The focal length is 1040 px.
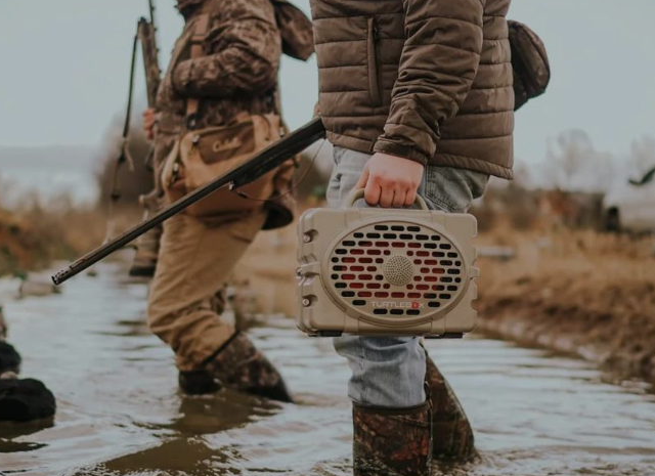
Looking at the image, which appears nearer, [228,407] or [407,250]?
[407,250]

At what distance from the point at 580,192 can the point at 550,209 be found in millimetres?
3681

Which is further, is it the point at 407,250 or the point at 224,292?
the point at 224,292

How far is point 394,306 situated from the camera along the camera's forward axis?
303cm

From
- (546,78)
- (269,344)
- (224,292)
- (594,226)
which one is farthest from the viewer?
(594,226)

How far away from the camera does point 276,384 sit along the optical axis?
5.48m

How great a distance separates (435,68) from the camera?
3086 mm

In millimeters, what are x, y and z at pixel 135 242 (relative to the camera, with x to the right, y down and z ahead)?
(-1103, 24, 5972)

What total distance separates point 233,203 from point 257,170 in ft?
3.99

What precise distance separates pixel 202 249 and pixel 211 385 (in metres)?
0.74

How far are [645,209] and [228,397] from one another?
51.9ft

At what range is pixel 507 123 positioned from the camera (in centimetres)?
342

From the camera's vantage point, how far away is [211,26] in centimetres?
535

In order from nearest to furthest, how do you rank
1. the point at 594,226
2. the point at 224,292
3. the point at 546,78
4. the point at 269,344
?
1. the point at 546,78
2. the point at 224,292
3. the point at 269,344
4. the point at 594,226

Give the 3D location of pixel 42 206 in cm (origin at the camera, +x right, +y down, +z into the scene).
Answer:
(-765, -85, 2783)

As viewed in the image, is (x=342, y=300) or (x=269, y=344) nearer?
(x=342, y=300)

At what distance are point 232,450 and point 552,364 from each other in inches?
143

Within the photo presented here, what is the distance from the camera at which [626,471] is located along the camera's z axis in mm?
4108

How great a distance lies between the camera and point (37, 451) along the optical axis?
13.4ft

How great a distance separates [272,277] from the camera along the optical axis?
1876 cm

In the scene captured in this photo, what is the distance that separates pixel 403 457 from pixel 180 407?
2035mm

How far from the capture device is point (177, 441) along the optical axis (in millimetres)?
4366

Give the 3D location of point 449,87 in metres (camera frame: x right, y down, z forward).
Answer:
(0.36, -0.45, 3.11)
